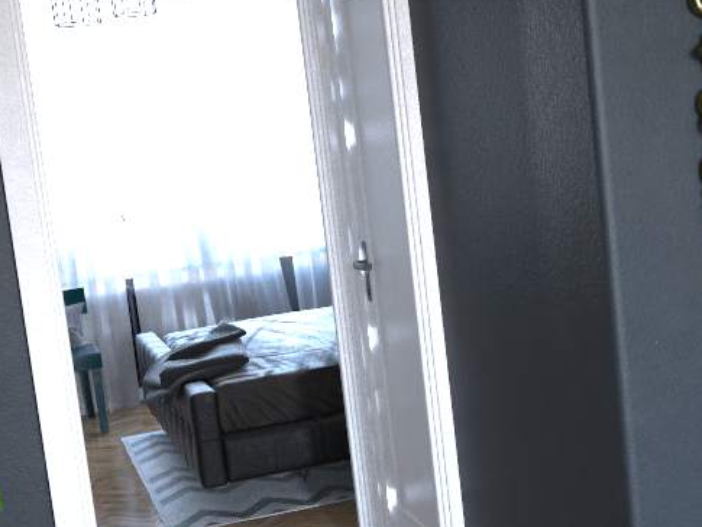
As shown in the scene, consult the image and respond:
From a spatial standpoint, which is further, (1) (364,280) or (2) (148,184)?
(2) (148,184)

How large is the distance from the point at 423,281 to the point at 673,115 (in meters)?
1.21

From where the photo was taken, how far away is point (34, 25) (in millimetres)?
7727

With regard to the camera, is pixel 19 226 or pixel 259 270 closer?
pixel 19 226

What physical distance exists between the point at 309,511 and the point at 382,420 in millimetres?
1011

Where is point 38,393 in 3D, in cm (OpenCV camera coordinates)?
(-81, 34, 341)

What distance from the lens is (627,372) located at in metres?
2.64

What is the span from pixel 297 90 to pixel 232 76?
420mm

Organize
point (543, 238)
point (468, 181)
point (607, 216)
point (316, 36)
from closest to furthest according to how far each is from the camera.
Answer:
point (607, 216) < point (543, 238) < point (468, 181) < point (316, 36)

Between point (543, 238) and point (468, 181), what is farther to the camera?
point (468, 181)

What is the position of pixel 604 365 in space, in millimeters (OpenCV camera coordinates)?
(539, 217, 2702)

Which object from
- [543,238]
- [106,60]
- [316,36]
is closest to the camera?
[543,238]

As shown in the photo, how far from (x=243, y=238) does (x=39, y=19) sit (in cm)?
177

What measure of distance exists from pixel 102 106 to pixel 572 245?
220 inches

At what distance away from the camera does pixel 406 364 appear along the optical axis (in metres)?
4.21

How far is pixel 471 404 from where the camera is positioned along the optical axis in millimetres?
3557

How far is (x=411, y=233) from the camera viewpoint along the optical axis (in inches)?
145

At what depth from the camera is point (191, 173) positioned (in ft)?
26.3

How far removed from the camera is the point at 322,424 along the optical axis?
18.0 feet

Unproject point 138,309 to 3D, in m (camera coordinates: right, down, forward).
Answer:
(-1.31, 0.28, 8.06)

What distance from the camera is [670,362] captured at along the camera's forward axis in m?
2.67

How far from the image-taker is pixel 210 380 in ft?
18.5

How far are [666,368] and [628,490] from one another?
0.27 m
